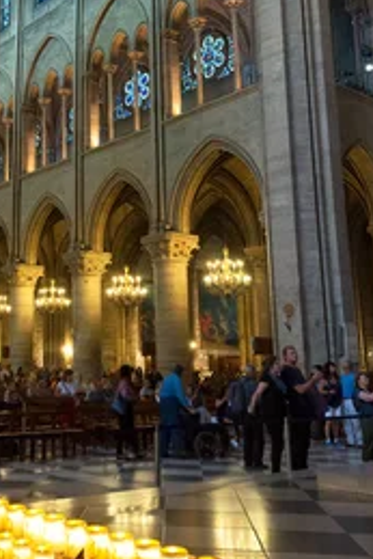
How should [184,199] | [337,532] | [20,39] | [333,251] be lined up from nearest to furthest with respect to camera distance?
[337,532] < [333,251] < [184,199] < [20,39]

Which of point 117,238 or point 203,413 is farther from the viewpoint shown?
point 117,238

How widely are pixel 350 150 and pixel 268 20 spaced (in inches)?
157

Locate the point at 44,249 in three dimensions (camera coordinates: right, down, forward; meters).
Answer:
(-5.34, -1.13, 28.71)

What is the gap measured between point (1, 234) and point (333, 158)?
1441cm

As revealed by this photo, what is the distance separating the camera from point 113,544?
294 cm

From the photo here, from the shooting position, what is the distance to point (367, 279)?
89.6 feet

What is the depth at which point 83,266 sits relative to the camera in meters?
22.1

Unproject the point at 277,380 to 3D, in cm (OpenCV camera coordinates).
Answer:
(90, 100, 834)

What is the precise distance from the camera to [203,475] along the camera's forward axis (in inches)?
335

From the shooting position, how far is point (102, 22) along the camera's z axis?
22.6 metres

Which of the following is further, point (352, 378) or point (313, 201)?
point (313, 201)

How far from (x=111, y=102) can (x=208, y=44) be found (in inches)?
156

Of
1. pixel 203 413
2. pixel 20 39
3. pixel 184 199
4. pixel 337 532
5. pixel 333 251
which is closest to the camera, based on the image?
pixel 337 532

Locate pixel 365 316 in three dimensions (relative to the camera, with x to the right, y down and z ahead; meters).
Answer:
(5.92, 1.11, 27.36)

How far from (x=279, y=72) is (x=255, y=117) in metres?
1.38

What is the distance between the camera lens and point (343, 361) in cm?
1574

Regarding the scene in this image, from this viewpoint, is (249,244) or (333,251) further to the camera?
(249,244)

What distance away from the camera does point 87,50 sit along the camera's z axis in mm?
22818

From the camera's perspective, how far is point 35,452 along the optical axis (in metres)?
11.0

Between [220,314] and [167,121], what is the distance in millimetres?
8675

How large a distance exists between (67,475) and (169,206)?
11968mm

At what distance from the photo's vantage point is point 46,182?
24.0 m
